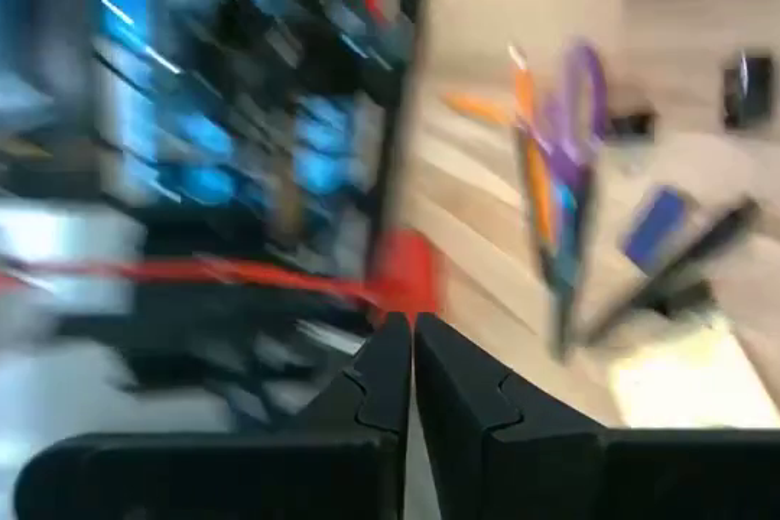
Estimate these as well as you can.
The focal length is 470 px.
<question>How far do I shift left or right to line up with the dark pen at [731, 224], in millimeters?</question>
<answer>174 millimeters to the right</answer>
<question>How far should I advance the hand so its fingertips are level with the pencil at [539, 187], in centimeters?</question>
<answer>about 27.9 centimeters</answer>
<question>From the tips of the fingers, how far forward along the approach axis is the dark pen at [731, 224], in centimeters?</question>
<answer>about 13.8 centimeters</answer>
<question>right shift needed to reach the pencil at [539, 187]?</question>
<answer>yes</answer>
